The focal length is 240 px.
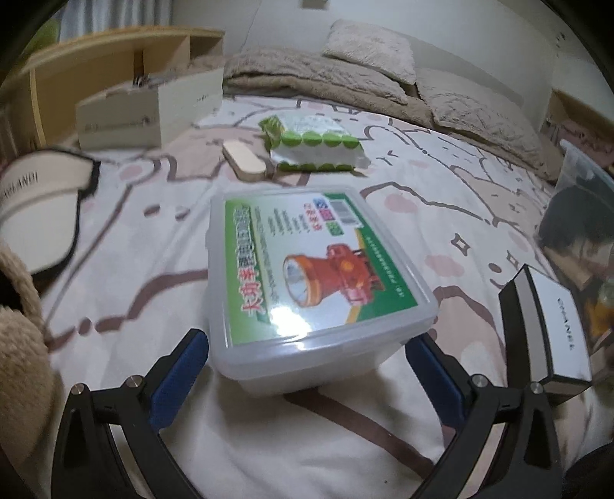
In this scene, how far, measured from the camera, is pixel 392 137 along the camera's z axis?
0.45 meters

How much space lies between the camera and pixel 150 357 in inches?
4.36

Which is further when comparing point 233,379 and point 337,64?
point 337,64

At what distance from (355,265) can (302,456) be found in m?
0.10

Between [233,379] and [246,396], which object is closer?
[233,379]

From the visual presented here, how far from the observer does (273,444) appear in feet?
0.31

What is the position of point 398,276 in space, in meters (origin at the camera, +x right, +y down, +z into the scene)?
(0.039, 0.005, 0.094)

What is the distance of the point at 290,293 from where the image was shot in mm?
85

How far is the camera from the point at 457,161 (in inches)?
17.16

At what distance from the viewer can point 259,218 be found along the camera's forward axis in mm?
111

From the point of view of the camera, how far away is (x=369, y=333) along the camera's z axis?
0.08m

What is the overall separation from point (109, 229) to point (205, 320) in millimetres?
157

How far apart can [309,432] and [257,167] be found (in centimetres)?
27.7

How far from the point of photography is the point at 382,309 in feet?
0.27

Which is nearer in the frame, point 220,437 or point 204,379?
point 220,437

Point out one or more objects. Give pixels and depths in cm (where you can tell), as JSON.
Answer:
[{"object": "plastic case", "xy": [307, 276], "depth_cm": 9.0}, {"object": "visor", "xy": [42, 207]}, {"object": "bed sheet", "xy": [161, 246], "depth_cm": 17.4}, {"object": "green-dotted pack", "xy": [315, 146], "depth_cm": 27.1}, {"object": "clear bin", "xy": [576, 161]}, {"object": "cream box", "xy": [150, 111], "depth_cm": 27.7}]

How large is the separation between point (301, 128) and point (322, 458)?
1.092 feet

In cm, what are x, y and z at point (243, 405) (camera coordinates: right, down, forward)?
(-3.2, 7.5, 10.6)
